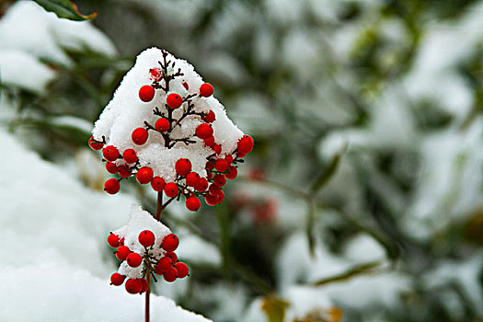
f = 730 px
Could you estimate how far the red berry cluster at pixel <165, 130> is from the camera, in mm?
354 millimeters
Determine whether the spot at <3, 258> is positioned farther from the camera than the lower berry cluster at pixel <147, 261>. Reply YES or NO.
YES
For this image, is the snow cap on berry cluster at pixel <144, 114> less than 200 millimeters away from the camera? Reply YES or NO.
NO
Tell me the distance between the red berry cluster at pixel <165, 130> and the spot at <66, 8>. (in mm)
154 millimeters
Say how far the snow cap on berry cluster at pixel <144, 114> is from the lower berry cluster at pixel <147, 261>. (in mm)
74 millimeters
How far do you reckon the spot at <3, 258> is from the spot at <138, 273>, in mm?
143 millimeters
